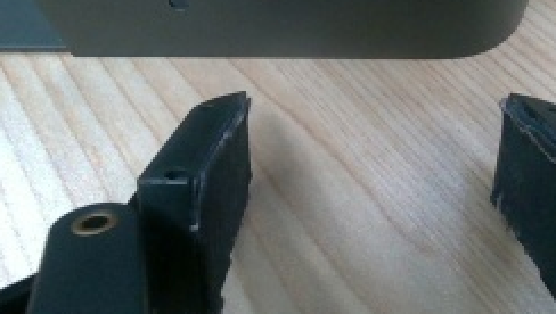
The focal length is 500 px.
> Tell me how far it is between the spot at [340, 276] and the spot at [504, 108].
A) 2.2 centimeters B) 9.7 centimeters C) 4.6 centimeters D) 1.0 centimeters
C
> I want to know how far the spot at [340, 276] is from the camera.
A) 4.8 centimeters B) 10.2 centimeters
B
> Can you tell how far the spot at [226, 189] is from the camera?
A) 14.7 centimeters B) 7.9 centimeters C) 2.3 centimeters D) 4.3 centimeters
B
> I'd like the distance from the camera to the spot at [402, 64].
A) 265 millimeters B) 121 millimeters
B
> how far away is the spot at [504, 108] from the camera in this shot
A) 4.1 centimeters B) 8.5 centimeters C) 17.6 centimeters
B
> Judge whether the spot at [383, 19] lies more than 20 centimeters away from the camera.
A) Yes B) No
B
